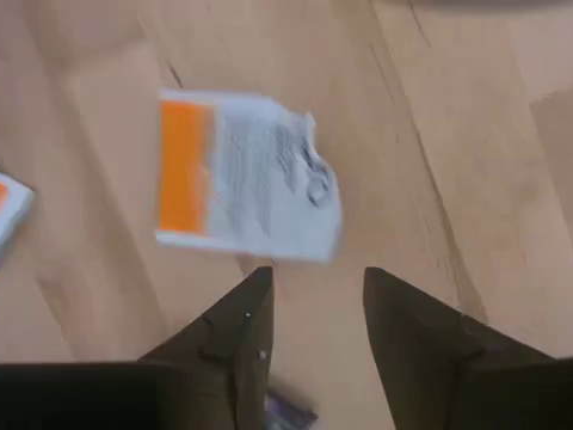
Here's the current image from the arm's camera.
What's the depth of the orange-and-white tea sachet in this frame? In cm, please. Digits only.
16.0
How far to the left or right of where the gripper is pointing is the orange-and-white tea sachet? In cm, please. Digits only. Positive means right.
-2.9
